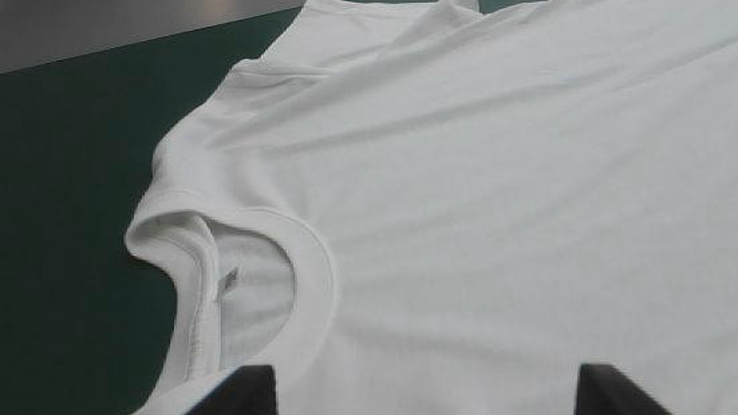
Input: At what distance from the camera does the collar at 288,289 appear in meters?
Output: approximately 0.339 m
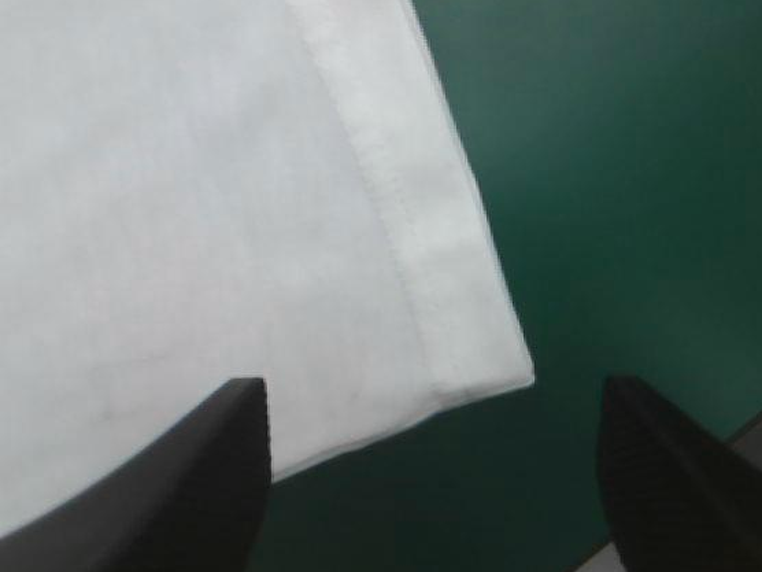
Input: At what distance from the camera does the T-shirt at 206,198 appear in meters?
Output: approximately 0.154 m
